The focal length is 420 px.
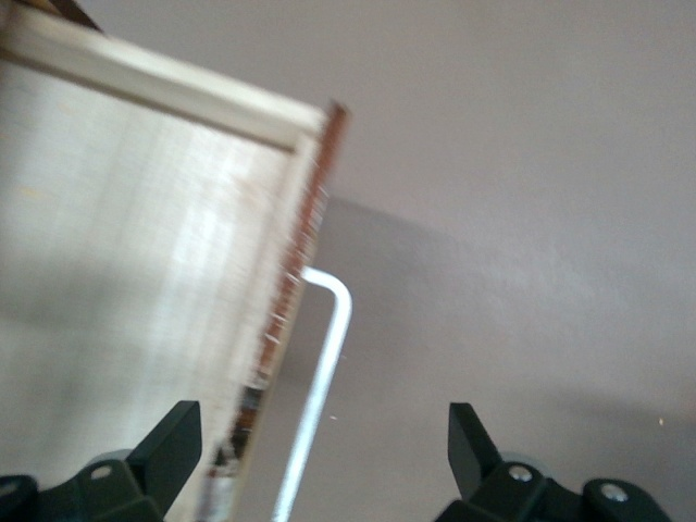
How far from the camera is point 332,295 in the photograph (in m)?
0.382

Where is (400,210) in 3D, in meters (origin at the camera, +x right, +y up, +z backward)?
(0.045, 0.051, -0.389)

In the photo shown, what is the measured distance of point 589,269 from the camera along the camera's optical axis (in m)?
0.401

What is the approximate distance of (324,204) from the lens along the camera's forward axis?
15.11 inches

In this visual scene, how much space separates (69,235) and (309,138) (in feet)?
0.506

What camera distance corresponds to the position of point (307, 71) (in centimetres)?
38.5

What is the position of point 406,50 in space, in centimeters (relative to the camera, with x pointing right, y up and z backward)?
(5.1, 20.1, -39.2)

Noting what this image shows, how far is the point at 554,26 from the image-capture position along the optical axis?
15.86 inches

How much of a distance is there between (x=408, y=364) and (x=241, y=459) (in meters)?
0.214

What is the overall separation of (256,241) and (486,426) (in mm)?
279

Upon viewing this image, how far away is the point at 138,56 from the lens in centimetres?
21.5

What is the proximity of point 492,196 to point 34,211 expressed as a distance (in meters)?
0.354

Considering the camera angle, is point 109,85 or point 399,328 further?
point 399,328

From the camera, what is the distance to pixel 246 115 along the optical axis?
231mm

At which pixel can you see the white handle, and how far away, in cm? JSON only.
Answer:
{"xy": [326, 359], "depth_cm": 38.1}

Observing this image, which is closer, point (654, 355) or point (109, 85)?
point (109, 85)

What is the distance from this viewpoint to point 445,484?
1.267 feet

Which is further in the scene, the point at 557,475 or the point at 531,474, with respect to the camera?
the point at 557,475
